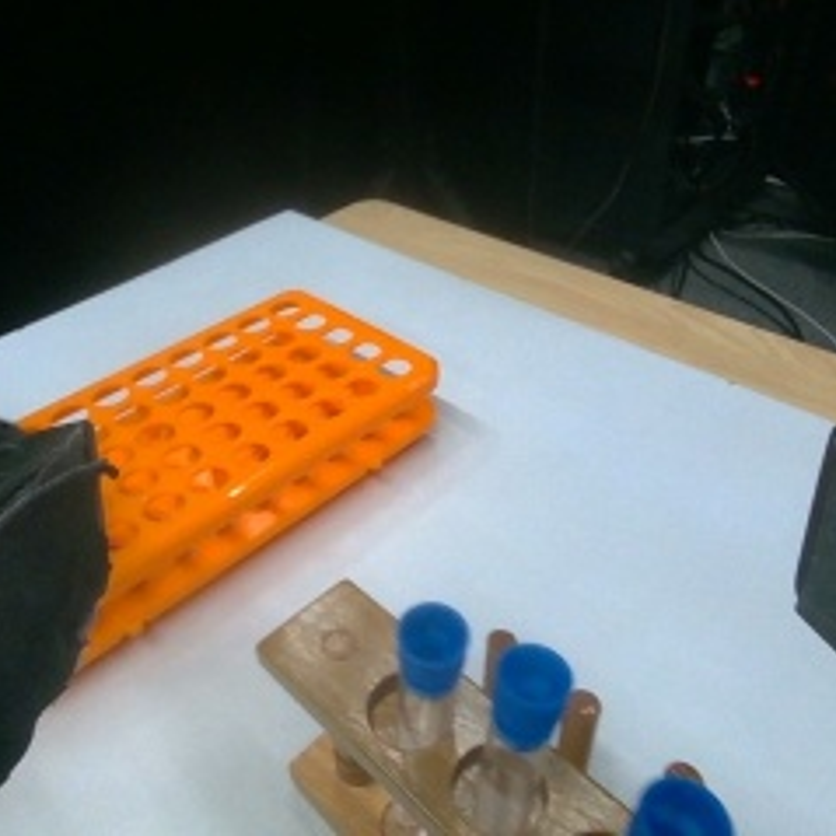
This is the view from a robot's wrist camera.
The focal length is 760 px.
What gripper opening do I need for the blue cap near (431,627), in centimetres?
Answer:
1.4 centimetres.
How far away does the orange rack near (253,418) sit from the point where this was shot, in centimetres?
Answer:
36.4 centimetres.
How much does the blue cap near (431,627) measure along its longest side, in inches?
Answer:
0.8 inches.
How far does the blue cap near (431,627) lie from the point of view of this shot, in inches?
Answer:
6.7 inches.
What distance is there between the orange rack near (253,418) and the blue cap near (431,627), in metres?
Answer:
0.212 metres.
